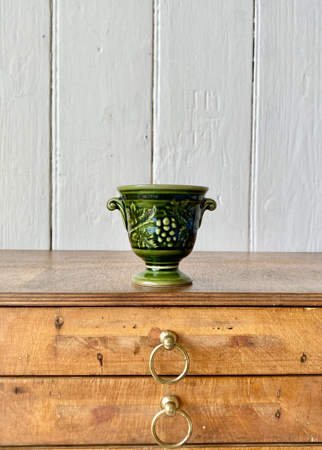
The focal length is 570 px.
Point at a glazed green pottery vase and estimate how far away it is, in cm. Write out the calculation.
Position in the image: (161, 227)
Edge pixels: (161, 184), (163, 286)
Apparent span = sqrt((163 - 161)^2 + (286 - 184)^2) = 102 px
Physical span ≈ 10.3 cm
Distance = focal length * physical span / apparent span = 570 * 10.3 / 102 = 57.6 cm
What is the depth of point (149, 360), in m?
0.537
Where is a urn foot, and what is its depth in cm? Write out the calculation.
Position in the image: (161, 277)
Edge pixels: (132, 277), (191, 278)
Apparent span = sqrt((191 - 132)^2 + (278 - 277)^2) = 59 px
Physical span ≈ 6.2 cm
Distance = focal length * physical span / apparent span = 570 * 6.2 / 59 = 59.9 cm
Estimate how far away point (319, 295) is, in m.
0.556
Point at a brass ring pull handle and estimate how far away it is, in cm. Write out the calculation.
Position in the image: (170, 411)
Edge pixels: (170, 395), (172, 448)
Apparent span = sqrt((172 - 170)^2 + (448 - 395)^2) = 53 px
Physical span ≈ 5.1 cm
Distance = focal length * physical span / apparent span = 570 * 5.1 / 53 = 54.8 cm
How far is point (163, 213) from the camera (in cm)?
56.3
